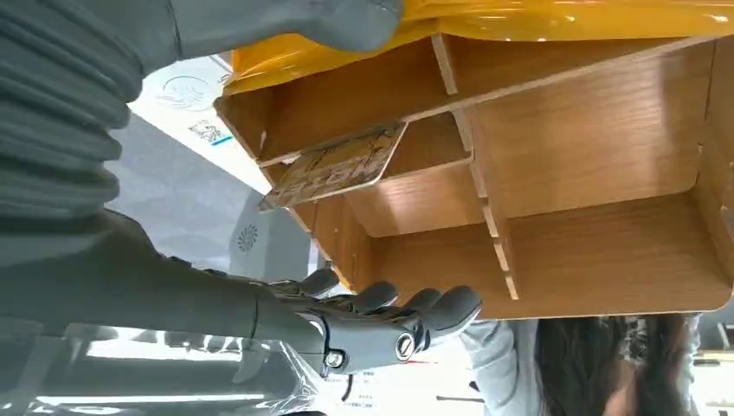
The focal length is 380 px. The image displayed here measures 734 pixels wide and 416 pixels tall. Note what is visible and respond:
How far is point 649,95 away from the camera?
166 millimetres

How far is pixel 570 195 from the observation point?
0.212 m

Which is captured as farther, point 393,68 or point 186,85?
point 186,85

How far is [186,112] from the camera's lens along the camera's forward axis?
22.8cm

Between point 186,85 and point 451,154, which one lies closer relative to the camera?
point 451,154

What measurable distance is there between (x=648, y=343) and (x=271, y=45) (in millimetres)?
809

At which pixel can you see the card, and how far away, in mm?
(335,164), 143 mm

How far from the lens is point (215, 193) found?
2.084 metres

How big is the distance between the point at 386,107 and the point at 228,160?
8.79 inches

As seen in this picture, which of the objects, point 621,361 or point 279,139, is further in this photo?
point 621,361

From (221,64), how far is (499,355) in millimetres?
639

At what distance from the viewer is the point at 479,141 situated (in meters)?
0.173

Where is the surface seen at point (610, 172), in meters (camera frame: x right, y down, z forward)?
(0.128, -0.020, 0.197)

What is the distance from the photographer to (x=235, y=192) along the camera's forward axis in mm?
2064

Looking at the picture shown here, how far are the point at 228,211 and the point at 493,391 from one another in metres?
1.991

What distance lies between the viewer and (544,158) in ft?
0.651

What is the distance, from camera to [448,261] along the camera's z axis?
0.241 metres

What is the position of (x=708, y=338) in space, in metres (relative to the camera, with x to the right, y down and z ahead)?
(1.631, 0.612, 1.778)
